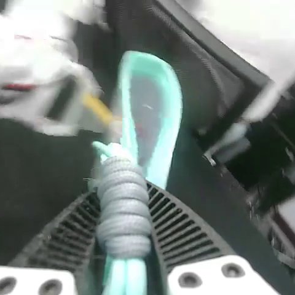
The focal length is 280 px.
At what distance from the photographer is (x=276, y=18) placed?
54.0 centimetres

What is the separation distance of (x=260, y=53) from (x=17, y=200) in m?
0.509

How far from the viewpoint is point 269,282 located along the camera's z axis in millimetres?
417

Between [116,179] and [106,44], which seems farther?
[106,44]

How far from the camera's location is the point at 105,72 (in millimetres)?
537

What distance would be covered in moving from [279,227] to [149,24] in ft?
5.583

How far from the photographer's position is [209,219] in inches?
17.17

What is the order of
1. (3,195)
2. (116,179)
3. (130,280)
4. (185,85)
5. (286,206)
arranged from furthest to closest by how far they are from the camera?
(286,206) > (185,85) > (3,195) > (116,179) > (130,280)

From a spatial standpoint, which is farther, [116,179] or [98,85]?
[98,85]

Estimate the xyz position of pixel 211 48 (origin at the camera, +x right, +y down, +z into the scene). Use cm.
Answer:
(11.7, -18.1, 51.2)

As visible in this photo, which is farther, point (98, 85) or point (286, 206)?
point (286, 206)

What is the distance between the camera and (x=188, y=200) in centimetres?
43.9

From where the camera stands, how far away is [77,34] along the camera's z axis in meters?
0.575

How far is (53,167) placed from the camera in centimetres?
35.6

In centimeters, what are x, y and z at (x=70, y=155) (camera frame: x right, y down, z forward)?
(-10.5, 1.0, 38.1)

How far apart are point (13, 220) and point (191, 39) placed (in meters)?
0.419

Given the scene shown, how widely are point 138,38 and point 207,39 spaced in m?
0.176

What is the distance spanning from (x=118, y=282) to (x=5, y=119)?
1.116 ft

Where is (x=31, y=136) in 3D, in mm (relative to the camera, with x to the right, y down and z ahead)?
(-153, -15, 368)

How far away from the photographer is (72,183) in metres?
0.356

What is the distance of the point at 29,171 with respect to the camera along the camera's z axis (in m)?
0.337

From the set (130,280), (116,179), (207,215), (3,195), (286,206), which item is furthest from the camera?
(286,206)

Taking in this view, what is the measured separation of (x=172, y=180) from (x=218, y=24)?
32.8 centimetres
